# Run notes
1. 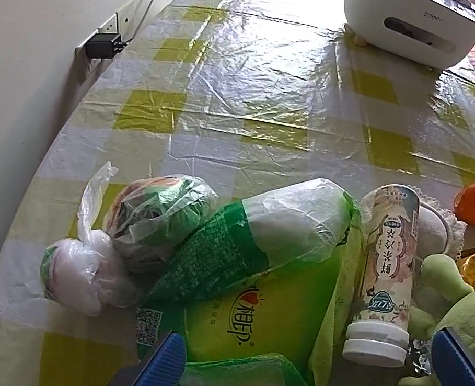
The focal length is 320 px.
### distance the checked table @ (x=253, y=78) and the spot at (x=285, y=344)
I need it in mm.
268

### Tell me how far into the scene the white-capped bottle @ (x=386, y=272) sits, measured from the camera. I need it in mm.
139

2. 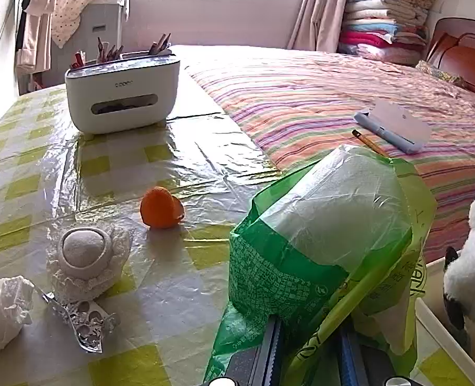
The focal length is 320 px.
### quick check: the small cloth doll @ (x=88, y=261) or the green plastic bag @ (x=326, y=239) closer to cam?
green plastic bag

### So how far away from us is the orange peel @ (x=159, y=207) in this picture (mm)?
314

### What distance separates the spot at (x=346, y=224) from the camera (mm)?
104

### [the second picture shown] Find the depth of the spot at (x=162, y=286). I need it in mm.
264

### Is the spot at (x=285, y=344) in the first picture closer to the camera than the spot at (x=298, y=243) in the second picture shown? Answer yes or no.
no

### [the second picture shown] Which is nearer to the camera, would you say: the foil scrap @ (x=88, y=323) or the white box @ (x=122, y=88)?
foil scrap

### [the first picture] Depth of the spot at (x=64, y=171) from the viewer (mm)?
236

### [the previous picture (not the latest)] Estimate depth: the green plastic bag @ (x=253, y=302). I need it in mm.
149

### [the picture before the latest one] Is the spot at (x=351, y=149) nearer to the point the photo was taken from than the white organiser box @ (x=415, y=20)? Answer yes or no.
yes

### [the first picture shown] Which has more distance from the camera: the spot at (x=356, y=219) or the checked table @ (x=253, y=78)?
checked table @ (x=253, y=78)

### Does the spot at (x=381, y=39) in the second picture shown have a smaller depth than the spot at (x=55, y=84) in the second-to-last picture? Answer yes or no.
no

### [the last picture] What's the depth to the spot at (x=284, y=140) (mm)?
554

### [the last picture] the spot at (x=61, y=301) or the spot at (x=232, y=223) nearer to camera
spot at (x=61, y=301)

